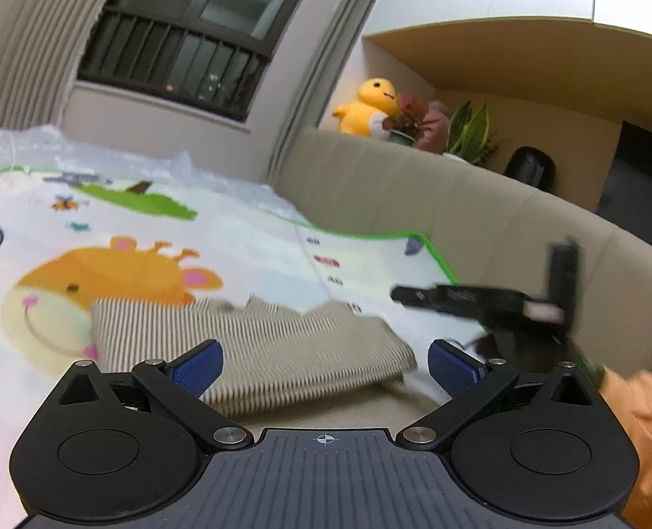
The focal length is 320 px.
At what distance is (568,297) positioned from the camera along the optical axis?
19.2 centimetres

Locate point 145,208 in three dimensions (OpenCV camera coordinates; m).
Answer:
(-0.341, -0.107, 0.533)

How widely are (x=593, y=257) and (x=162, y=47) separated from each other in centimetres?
231.3

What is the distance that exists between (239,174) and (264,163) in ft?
0.607

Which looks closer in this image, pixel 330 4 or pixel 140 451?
pixel 140 451

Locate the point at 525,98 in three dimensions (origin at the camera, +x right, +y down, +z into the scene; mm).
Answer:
(852, -709, 1044)

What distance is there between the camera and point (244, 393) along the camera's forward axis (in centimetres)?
20.2

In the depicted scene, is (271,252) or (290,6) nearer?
(271,252)

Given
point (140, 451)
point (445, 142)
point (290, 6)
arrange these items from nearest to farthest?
1. point (140, 451)
2. point (445, 142)
3. point (290, 6)

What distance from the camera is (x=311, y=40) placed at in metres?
1.796

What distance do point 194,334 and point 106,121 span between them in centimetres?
198.6

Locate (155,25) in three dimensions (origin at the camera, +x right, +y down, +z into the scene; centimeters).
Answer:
(-108.8, -153.3, 141.2)

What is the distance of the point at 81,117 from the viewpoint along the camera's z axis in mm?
1381

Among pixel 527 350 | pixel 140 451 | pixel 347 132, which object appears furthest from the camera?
pixel 347 132

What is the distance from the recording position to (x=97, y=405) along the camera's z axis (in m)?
0.060

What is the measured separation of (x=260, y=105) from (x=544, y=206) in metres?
1.884

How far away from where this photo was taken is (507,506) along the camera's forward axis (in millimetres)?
36

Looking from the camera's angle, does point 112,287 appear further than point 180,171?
No

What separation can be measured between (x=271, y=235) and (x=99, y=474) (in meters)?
0.638

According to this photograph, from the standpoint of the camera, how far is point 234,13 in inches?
62.63

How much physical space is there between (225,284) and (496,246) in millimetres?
471

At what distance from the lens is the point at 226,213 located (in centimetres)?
65.5

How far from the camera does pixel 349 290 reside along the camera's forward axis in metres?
0.556
